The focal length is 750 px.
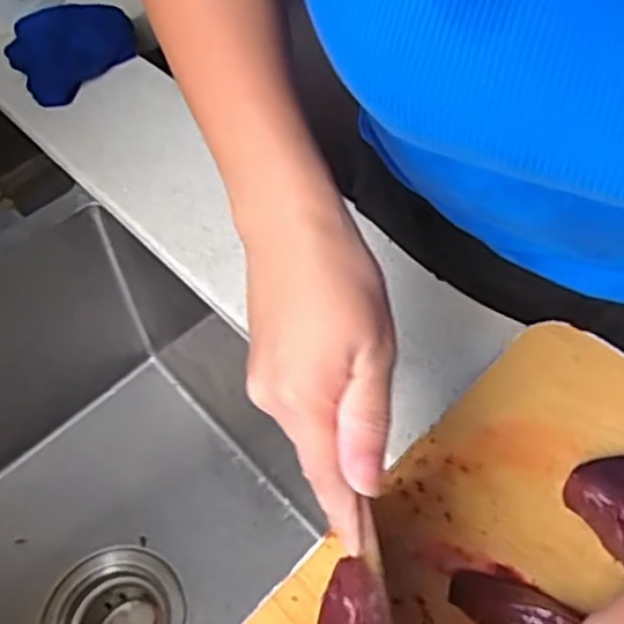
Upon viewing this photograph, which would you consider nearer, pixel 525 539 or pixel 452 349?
pixel 525 539

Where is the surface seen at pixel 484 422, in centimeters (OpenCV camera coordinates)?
(9.2, 5.8, 40.8)

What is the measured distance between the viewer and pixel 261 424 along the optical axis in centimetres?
67.0

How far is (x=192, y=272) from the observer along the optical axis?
50.7cm

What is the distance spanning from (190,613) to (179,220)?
296 millimetres

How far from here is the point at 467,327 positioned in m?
0.453

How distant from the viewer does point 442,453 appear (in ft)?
1.312

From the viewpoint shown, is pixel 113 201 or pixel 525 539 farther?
pixel 113 201

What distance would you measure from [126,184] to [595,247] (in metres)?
0.349

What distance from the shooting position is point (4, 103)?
647mm

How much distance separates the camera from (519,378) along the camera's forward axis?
0.420 m

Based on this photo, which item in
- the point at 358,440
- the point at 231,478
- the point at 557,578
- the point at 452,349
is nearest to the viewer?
the point at 358,440

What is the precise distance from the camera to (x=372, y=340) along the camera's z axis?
0.300 metres

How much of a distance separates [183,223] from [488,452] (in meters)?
0.264

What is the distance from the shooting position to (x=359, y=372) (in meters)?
0.300

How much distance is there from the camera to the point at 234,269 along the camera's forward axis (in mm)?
507

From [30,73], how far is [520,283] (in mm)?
456

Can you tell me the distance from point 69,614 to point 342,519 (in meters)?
0.373

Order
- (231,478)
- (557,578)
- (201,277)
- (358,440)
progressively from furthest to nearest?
(231,478)
(201,277)
(557,578)
(358,440)

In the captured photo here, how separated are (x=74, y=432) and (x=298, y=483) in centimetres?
20.6

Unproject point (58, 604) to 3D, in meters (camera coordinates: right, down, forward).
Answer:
(-0.195, 0.223, 0.604)

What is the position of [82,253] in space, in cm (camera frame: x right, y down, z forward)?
(-19.8, -5.1, 65.0)

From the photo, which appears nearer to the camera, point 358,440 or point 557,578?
point 358,440
